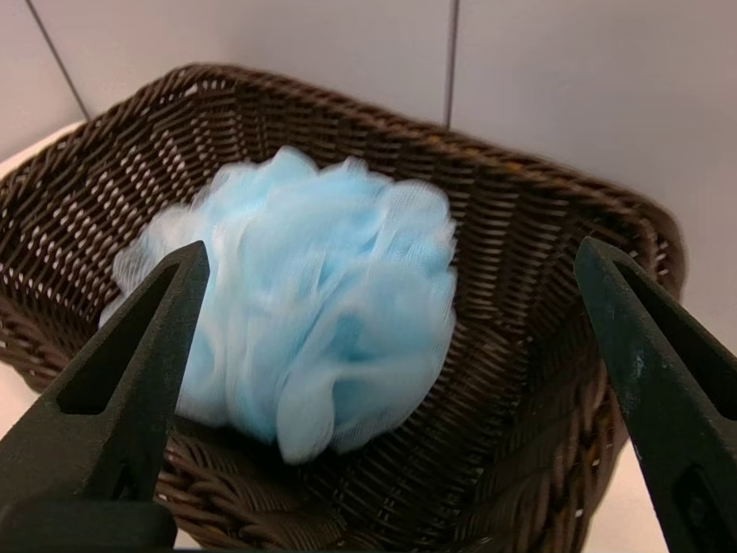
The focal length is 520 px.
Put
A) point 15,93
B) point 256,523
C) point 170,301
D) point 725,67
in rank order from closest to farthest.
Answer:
point 170,301, point 256,523, point 725,67, point 15,93

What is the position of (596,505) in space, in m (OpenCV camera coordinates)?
(0.065, 0.066, 0.149)

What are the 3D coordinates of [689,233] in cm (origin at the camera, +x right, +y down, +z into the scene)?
(13.5, -1.8, 22.3)

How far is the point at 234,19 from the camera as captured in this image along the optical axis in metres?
0.301

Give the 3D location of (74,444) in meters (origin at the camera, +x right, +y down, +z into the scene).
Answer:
(-0.039, 0.022, 0.066)

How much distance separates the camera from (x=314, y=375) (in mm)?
181

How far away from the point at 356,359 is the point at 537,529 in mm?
78

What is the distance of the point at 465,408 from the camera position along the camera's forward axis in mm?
266

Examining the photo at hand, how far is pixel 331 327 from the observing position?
18.2 cm

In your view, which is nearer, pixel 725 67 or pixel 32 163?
pixel 725 67

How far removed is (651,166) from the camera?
0.214 metres

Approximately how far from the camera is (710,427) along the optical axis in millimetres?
73

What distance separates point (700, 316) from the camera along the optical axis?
0.804 feet

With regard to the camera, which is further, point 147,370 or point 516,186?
point 516,186

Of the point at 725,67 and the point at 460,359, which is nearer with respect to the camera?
the point at 725,67

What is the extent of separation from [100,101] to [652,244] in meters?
0.476

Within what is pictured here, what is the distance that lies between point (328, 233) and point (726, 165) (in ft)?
0.497

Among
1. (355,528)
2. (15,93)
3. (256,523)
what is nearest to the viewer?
(256,523)

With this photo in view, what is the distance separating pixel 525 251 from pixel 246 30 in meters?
0.205

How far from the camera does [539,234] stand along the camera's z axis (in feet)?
0.804

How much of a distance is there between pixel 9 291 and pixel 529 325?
0.265m

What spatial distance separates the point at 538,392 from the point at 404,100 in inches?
6.29

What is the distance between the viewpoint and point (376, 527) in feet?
0.753
